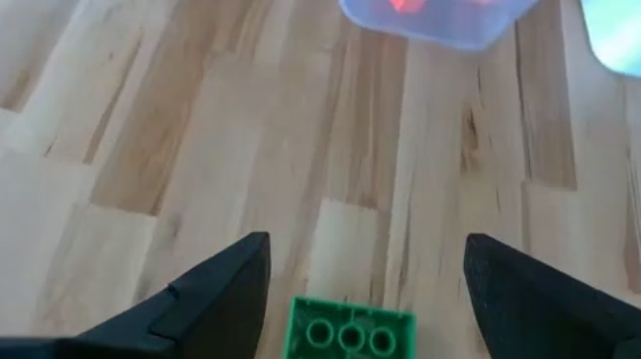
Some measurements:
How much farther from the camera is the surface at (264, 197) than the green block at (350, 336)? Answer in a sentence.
The front-to-back separation from the green block at (350, 336) back to the surface at (264, 197) is 3.8 centimeters.

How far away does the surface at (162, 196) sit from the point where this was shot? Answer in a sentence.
The distance from the camera to the surface at (162, 196) is 24.8 centimeters.

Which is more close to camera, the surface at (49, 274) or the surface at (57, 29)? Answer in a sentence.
In the depth comparison of the surface at (49, 274) and the surface at (57, 29), the closer one is the surface at (49, 274).

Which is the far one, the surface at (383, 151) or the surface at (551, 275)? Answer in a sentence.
Of the pair the surface at (383, 151) and the surface at (551, 275), the one farther out is the surface at (383, 151).

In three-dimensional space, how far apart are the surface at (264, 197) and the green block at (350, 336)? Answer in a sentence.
The vector from the surface at (264, 197) to the green block at (350, 336) has a length of 9.2 centimeters.

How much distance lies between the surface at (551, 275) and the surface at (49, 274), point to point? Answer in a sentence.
The Euclidean distance from the surface at (551, 275) to the surface at (49, 274) measures 23.1 centimeters.

